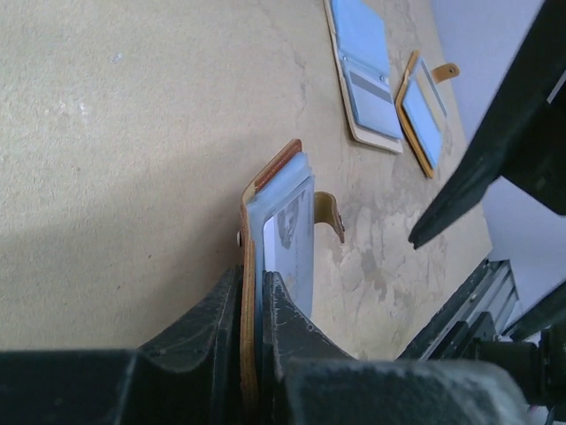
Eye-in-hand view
[request] What's farther from the viewpoint: the spot at (25,37) or the spot at (243,115)? Reply in plain English.
[reply] I think the spot at (243,115).
[request] Of the spot at (160,227) and the spot at (394,49), is the latter farther from the camera? True or false?
[reply] True.
[request] How far do you reckon the spot at (132,304) is from the spot at (394,49)? [cm] A rough figure will do. Reply in plain English.
[reply] Just about 43 cm.
[request] Work out how far the spot at (25,37) is from the spot at (160,227). [cm] A rough figure will do. Reply in plain English.
[reply] The distance is about 9 cm.
[request] Which is farther away in this picture, the spot at (375,166) or the spot at (132,304)? Reply in plain English.
[reply] I'd go with the spot at (375,166).
[request] How far does the spot at (375,166) sit from the spot at (483,21)? [cm] A rough figure will do. Reply in plain English.
[reply] Somewhere around 44 cm.
